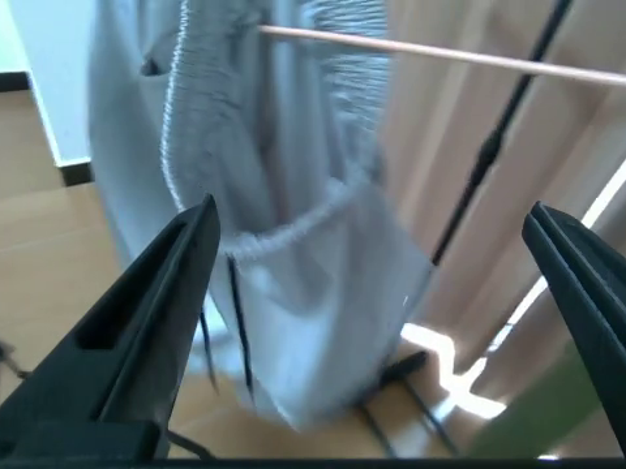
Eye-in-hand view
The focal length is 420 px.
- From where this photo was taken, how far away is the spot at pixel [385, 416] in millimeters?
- 1067 millimeters.
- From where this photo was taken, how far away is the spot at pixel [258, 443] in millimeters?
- 1006 millimeters.
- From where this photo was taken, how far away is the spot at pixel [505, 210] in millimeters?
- 876 millimeters.
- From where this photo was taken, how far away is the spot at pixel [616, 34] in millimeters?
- 596 millimeters.
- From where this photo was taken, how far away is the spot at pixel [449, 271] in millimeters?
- 1090 millimeters.
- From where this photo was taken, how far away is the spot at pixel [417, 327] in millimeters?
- 1263 millimeters.
